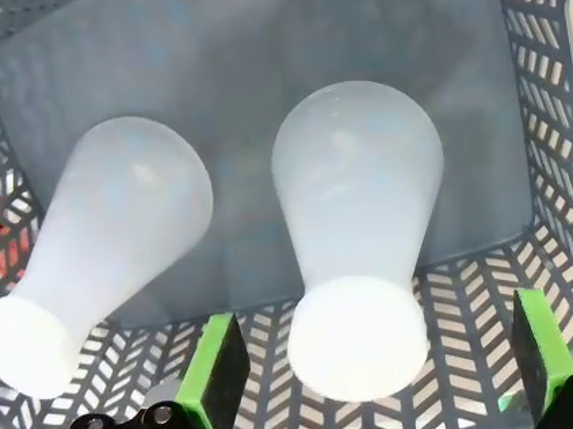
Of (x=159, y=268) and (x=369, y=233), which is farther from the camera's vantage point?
(x=159, y=268)

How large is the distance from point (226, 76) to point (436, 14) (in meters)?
0.11

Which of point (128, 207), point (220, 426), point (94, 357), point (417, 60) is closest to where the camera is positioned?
point (220, 426)

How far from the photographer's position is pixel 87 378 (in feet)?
0.91

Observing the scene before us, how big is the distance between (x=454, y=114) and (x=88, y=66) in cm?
19.2

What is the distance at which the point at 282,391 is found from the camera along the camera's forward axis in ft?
0.78

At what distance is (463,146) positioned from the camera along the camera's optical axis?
0.24 metres

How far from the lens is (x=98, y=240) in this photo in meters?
0.19

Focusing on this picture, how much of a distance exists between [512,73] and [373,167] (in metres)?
0.10

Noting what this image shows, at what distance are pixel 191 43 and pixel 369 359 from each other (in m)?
0.17

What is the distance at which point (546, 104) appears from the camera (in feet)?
0.62

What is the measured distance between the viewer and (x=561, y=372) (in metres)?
0.09

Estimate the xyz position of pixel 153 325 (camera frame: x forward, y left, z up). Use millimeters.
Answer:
(318, 90, -75)

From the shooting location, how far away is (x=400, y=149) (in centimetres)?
19.3

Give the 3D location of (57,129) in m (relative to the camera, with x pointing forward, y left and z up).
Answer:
(0.261, 0.133, 0.047)

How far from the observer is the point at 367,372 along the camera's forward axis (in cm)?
13.2

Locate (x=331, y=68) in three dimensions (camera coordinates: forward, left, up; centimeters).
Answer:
(22.7, -2.1, 7.0)

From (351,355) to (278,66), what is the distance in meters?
0.15

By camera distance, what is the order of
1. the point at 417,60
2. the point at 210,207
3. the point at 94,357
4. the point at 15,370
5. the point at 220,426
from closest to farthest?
the point at 220,426, the point at 15,370, the point at 417,60, the point at 210,207, the point at 94,357

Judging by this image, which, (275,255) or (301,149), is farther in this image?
(275,255)

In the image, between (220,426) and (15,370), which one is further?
(15,370)

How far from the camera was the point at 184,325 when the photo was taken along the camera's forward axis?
0.31 m

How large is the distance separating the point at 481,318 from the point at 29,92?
0.902 feet
